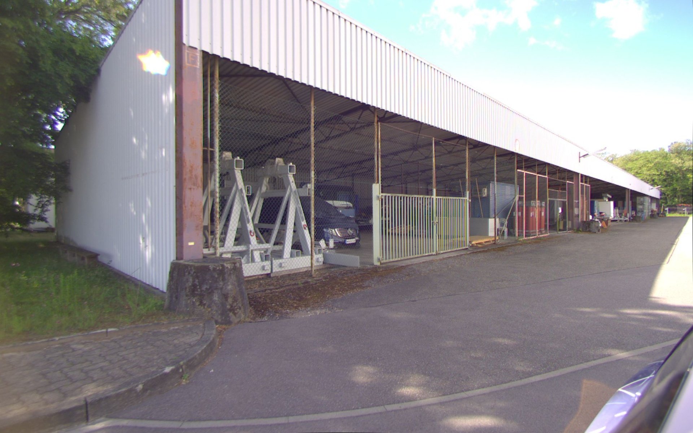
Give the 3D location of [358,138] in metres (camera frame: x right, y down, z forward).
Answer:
(0.84, -3.67, 18.52)

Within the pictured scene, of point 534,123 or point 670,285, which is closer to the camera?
point 670,285

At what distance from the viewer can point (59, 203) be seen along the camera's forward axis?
12.8 m

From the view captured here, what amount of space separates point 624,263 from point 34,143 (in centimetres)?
2151

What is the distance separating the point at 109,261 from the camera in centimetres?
883

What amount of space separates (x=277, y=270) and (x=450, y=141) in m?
16.0

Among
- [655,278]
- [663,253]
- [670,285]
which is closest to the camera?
[670,285]

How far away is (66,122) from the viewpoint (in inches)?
508

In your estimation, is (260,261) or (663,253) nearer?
(260,261)

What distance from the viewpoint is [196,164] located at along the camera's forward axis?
5.59 metres

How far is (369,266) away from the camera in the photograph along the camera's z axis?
898 centimetres

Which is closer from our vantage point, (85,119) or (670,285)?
(670,285)

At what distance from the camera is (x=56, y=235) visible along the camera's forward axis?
599 inches

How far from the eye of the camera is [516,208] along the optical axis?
19189mm

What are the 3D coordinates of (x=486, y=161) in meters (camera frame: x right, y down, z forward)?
(11.41, -3.86, 28.36)

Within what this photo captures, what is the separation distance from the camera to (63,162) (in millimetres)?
12682

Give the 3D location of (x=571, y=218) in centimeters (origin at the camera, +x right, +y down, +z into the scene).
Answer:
(1582, 40, 2464)

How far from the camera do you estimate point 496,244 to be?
14.3m

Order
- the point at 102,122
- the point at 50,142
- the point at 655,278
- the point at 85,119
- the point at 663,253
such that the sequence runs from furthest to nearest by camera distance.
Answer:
the point at 50,142, the point at 663,253, the point at 85,119, the point at 102,122, the point at 655,278

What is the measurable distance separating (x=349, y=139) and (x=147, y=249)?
13.2 metres

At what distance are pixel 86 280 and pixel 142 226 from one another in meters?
1.44

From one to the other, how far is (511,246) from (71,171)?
1618 cm

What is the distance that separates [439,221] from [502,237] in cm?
785
